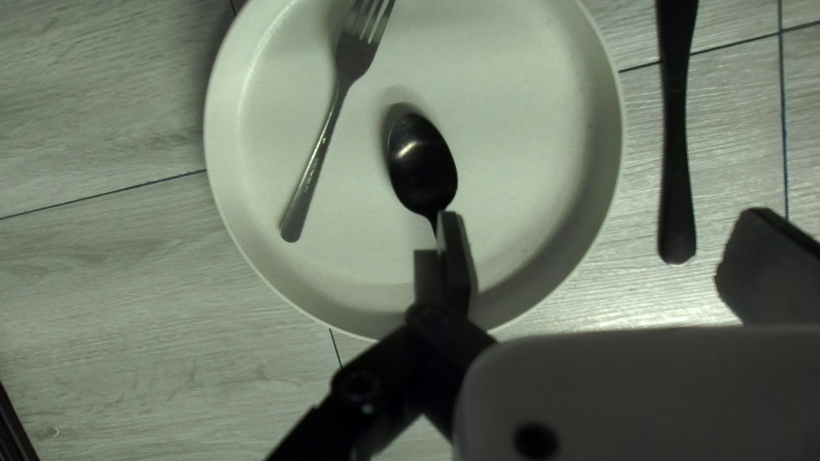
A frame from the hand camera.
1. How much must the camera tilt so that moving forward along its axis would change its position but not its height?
73 deg
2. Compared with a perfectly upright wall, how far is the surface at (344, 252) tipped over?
89 deg
